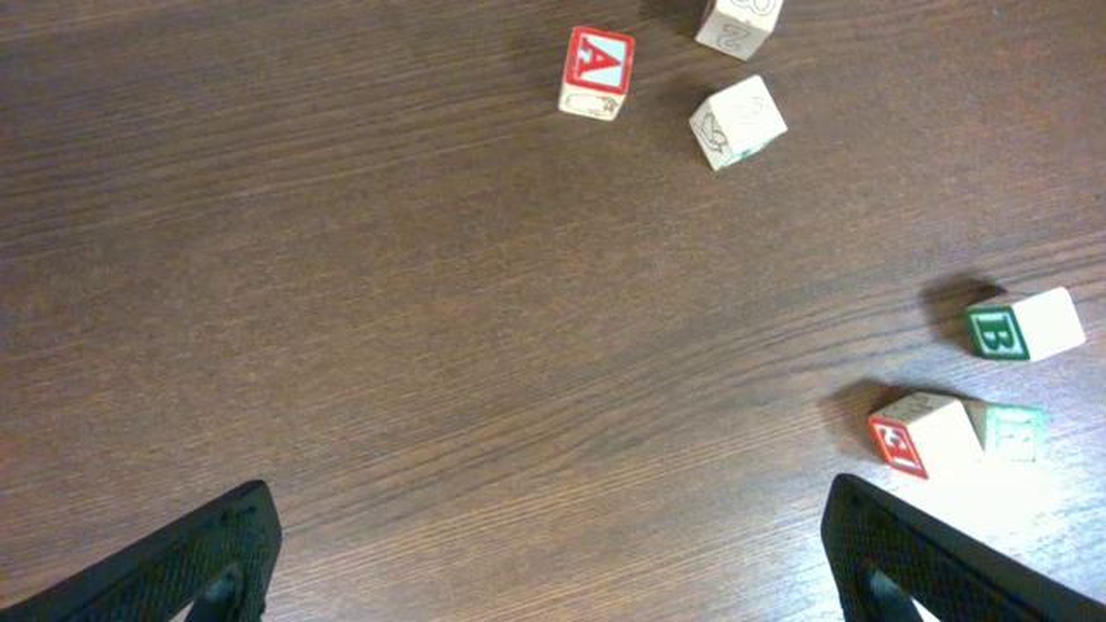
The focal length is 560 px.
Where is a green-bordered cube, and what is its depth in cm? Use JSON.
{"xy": [1023, 327], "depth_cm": 27.2}
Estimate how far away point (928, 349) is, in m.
0.301
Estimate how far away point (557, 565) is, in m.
0.278
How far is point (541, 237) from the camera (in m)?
0.287
